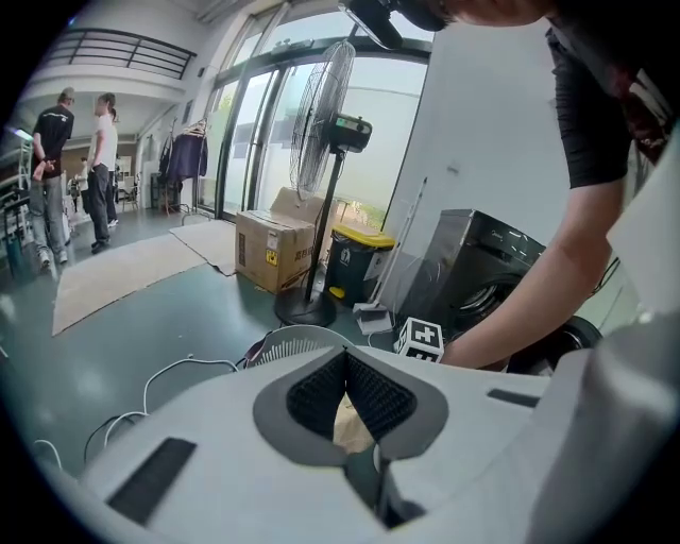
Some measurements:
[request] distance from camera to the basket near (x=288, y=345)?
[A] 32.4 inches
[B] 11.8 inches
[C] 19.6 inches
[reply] C
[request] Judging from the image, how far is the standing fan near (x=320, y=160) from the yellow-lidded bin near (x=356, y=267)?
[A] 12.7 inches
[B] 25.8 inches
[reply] B
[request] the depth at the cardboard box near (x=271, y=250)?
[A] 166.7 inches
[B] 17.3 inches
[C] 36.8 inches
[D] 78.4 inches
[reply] C
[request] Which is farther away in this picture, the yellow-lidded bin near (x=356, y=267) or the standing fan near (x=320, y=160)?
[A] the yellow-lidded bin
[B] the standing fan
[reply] A
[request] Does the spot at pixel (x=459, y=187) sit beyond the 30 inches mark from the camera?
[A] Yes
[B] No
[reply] A
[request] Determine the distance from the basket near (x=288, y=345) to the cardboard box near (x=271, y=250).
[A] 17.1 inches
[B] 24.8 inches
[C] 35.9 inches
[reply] B
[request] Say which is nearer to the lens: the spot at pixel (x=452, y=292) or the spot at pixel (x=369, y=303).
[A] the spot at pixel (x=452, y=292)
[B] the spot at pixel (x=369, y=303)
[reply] A
